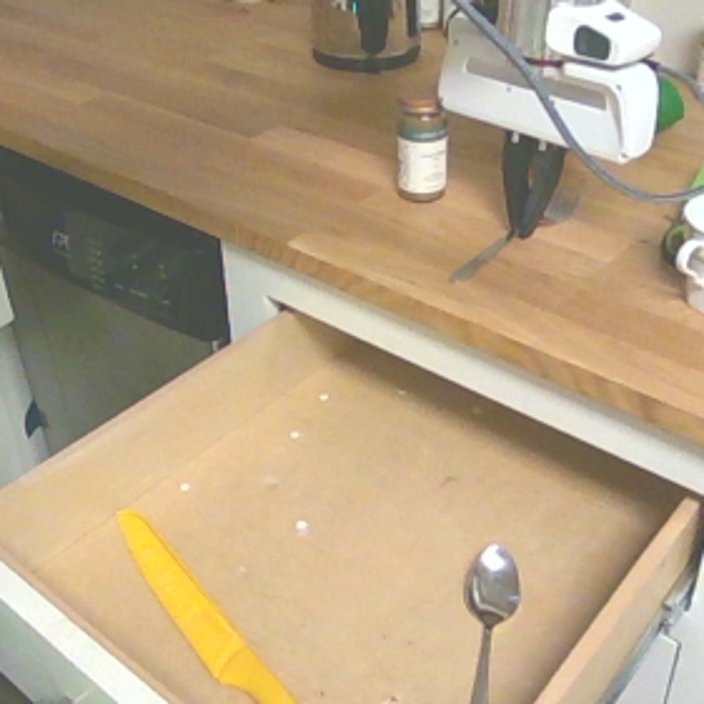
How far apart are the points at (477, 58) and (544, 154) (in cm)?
10.1
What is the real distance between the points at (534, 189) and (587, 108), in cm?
9.5
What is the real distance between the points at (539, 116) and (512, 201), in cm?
8.9
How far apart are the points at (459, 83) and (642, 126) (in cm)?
17.4
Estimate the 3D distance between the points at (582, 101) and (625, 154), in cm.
5.5
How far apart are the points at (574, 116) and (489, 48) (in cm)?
9.7
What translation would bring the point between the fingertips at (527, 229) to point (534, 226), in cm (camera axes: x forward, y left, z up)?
-1.2, -0.5, 0.2
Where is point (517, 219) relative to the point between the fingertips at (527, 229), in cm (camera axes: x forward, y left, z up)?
-1.1, 1.1, 0.8
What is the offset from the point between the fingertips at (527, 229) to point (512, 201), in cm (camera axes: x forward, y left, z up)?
-1.3, 1.6, 2.4
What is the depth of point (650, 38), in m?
0.74
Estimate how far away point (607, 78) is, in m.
0.74
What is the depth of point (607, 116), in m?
0.76
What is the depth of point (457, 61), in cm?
85.1
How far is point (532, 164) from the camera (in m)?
0.84
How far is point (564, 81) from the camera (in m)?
0.78
